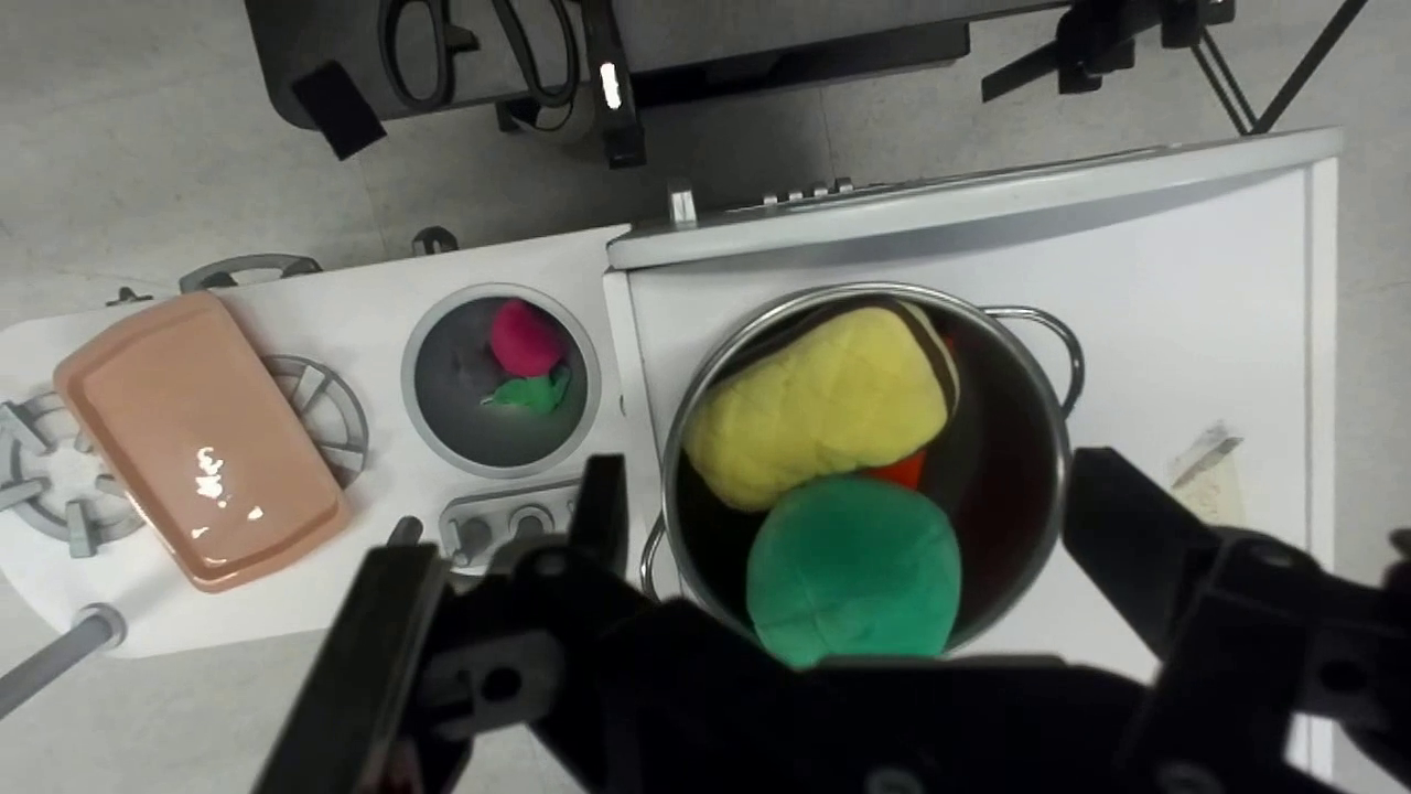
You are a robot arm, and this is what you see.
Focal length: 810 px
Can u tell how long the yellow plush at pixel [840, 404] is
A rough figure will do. about 8 cm
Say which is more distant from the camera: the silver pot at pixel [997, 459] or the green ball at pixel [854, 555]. the silver pot
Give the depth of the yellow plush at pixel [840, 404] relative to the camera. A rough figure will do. about 23 cm
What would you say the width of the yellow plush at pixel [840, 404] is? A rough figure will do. about 4 cm
